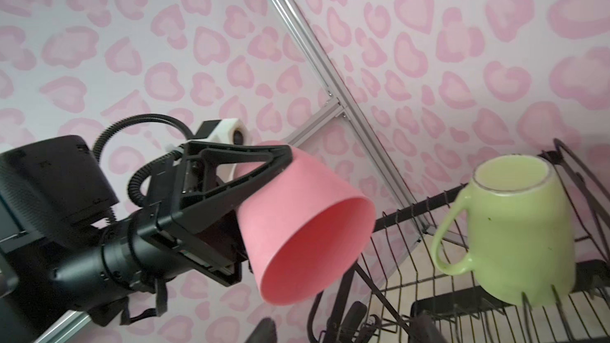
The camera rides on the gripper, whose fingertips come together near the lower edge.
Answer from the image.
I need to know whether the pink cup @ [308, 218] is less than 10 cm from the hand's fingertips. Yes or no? Yes
